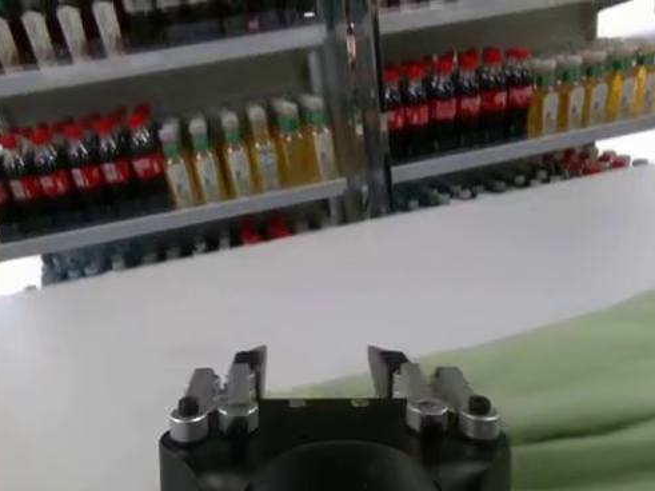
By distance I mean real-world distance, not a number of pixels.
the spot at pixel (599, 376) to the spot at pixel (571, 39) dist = 1.61 m
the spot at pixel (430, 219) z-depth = 0.58 m
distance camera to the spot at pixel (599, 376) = 0.29 m
